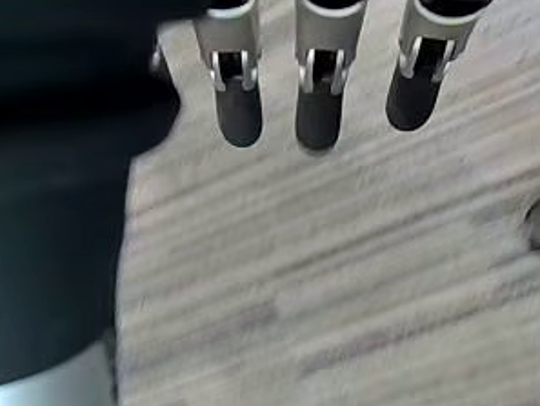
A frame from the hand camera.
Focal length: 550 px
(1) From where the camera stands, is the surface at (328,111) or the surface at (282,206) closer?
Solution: the surface at (328,111)
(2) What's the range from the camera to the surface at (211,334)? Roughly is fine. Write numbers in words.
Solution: five hundred eighty-eight millimetres
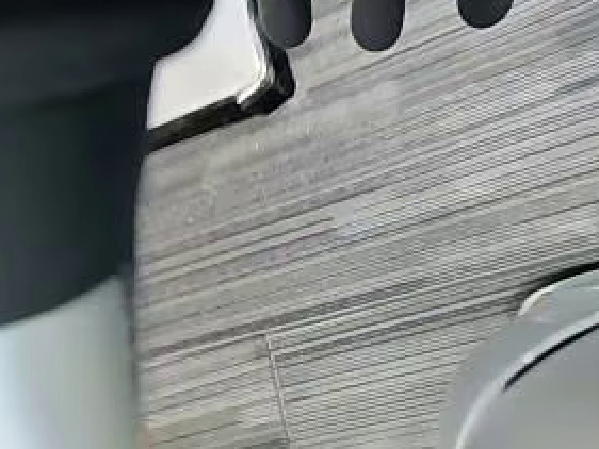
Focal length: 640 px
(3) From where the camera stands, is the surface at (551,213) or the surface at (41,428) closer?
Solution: the surface at (41,428)
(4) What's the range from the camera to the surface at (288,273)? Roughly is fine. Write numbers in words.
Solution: six hundred forty-one millimetres
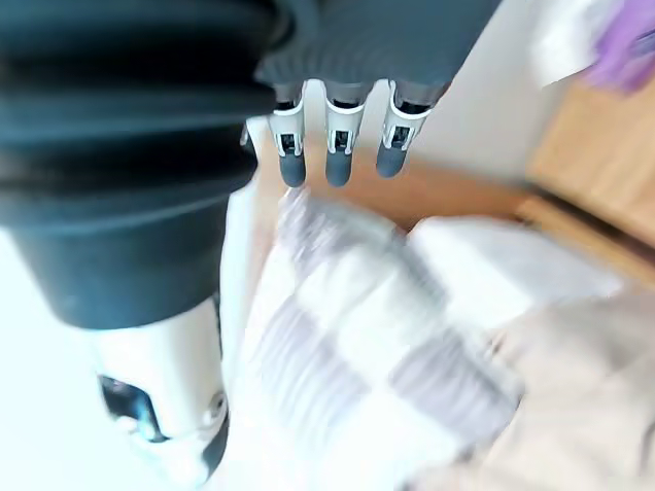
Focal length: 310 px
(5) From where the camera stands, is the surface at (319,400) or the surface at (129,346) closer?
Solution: the surface at (129,346)
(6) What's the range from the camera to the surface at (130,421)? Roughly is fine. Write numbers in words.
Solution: eighty-two millimetres
